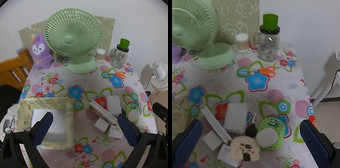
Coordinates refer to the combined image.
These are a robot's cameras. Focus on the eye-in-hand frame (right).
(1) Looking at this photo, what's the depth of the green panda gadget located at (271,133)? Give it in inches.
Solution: approx. 11.0 inches
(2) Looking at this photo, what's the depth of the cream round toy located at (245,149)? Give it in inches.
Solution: approx. 10.0 inches
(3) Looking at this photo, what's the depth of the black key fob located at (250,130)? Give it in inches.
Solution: approx. 12.0 inches
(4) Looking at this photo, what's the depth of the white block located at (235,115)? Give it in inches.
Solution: approx. 12.1 inches
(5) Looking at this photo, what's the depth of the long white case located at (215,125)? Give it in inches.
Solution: approx. 11.0 inches
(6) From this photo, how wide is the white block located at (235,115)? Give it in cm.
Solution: approx. 5.8 centimeters
